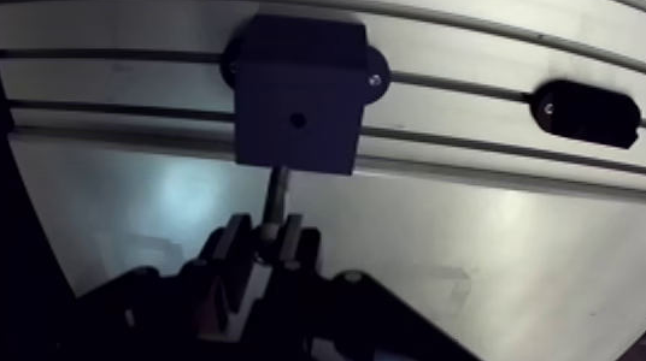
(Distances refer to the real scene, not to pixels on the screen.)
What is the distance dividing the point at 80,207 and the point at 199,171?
0.142m

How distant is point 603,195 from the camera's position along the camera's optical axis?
37.3cm

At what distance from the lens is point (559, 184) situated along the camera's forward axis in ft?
1.225

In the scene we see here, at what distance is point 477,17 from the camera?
0.936 ft

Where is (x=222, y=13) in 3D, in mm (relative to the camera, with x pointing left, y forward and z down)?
(69, 293, -113)

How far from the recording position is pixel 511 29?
297mm

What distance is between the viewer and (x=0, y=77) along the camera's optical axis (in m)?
0.326

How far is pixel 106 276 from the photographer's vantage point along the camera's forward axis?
475mm

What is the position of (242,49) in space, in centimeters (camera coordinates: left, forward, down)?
(4.6, 25.2, -7.4)

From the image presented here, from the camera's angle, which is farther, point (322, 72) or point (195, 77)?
point (195, 77)

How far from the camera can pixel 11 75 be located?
1.059 feet

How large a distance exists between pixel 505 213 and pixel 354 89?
21.6cm

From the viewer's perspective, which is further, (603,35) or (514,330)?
(514,330)

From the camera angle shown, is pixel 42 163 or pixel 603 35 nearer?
pixel 603 35

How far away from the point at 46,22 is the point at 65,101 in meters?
0.072

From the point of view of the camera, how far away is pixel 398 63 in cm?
31.4

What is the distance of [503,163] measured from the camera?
0.367 meters

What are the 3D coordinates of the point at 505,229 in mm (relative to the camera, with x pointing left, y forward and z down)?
(-168, 402, 45)

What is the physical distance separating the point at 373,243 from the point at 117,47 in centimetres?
27.6

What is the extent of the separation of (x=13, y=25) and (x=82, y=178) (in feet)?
0.497

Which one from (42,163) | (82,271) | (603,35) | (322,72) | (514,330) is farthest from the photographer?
(514,330)

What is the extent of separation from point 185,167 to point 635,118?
14.61 inches

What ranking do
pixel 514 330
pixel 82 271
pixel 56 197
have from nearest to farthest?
pixel 56 197 < pixel 82 271 < pixel 514 330
